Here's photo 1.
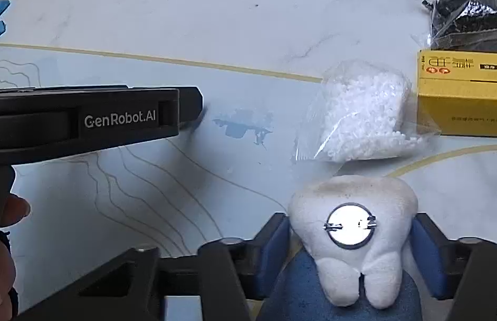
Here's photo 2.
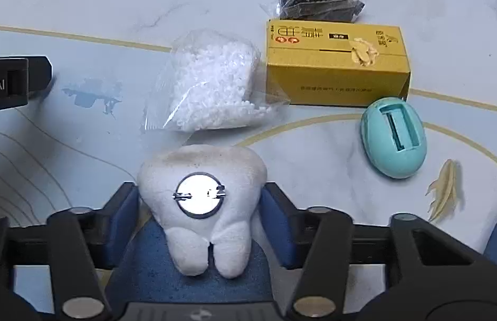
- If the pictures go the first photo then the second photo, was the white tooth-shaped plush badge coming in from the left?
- No
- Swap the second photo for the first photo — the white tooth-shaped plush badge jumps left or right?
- Right
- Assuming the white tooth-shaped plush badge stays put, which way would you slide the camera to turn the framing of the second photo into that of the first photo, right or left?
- Left
